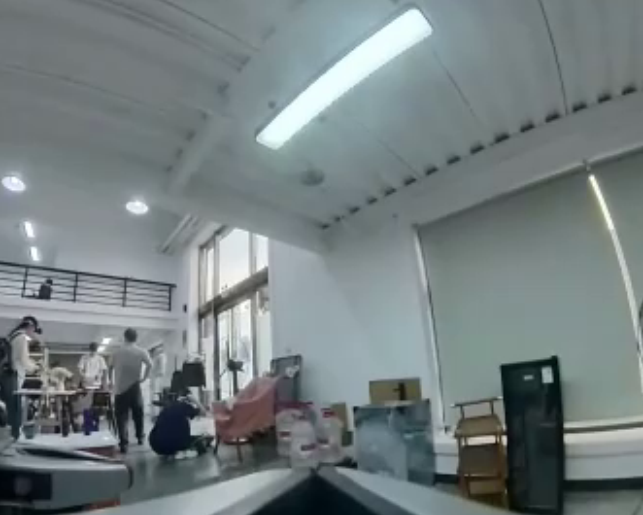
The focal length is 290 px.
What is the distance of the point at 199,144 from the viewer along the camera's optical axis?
80.69 inches

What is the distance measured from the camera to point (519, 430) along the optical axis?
147.6 cm

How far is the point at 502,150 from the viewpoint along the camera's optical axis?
2406mm

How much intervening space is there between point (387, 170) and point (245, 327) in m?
3.841

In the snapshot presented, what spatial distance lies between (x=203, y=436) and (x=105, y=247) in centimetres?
551.6

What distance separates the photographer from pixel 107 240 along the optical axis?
6185mm

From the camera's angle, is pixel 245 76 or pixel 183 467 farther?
pixel 183 467

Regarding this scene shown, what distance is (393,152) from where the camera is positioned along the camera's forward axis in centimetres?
257.4

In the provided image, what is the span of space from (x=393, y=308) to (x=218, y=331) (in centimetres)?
424.3

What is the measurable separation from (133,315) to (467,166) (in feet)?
23.477

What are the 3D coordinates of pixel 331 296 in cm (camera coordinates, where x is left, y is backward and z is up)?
(-12.1, -356.9, -46.9)

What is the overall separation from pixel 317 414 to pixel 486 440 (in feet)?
5.470

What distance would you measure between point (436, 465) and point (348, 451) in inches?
37.51

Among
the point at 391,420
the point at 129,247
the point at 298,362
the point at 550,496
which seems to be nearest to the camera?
the point at 550,496

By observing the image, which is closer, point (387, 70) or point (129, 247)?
point (387, 70)

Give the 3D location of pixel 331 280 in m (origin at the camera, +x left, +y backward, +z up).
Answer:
(-0.122, -3.631, -0.283)

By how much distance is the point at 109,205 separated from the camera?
17.854 ft

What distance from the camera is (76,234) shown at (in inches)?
224.86

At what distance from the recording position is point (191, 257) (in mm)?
6836

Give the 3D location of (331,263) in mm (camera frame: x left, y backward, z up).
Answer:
(-123, -3700, -68)

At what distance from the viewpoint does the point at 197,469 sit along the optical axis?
2.112 m

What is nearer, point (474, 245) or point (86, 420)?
point (86, 420)

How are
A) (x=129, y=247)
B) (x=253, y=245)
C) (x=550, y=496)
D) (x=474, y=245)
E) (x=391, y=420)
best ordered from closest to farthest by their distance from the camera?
1. (x=550, y=496)
2. (x=391, y=420)
3. (x=474, y=245)
4. (x=253, y=245)
5. (x=129, y=247)
